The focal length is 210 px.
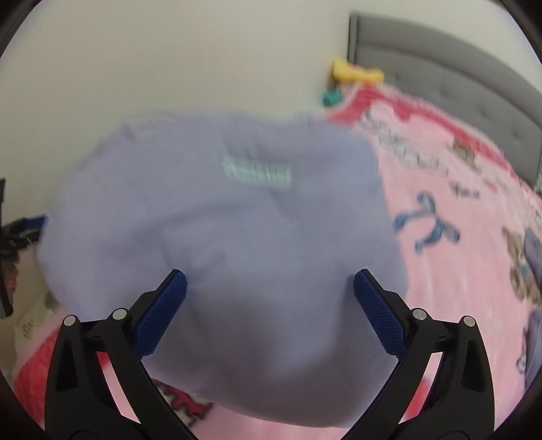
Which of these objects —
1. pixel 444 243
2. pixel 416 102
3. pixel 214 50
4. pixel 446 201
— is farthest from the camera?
pixel 416 102

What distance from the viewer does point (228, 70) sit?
1.610 feet

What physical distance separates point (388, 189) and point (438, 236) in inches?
5.86

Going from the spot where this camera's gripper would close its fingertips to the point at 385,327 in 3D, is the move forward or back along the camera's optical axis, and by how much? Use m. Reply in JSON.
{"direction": "back", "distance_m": 0.056}

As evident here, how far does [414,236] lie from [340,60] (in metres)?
1.182

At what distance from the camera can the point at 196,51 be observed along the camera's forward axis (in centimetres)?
38.2

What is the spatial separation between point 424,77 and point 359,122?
0.751 meters

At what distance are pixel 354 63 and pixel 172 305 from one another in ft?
4.944

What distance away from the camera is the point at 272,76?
2.083 ft

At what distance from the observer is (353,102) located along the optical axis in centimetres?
79.9

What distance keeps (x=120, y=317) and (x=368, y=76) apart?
1208 mm

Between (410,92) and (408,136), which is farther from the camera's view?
(410,92)

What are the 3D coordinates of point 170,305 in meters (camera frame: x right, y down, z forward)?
(-0.051, 0.047, 0.091)

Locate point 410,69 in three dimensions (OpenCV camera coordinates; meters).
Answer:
(0.837, -0.867, 0.804)

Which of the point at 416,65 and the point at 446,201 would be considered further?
the point at 416,65

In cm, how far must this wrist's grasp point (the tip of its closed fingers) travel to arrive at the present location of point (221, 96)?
56.3

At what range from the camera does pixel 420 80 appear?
0.793 metres

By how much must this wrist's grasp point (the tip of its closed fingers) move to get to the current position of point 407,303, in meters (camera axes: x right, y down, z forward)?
(0.180, 0.081, 0.084)

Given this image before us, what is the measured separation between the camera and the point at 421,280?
234mm

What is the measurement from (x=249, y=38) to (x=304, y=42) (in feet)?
1.108

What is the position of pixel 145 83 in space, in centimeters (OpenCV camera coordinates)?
(-27.7, -29.2, 33.5)

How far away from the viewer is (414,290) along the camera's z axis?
0.225 m

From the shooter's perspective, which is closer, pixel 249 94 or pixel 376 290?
pixel 376 290

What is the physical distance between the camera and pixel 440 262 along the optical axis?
0.250m

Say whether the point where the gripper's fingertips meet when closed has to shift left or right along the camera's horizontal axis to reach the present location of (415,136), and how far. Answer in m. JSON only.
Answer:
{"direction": "right", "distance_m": 0.554}

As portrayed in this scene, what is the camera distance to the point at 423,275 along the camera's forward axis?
0.239 m

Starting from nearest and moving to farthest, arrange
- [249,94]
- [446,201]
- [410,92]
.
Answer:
[446,201] < [249,94] < [410,92]
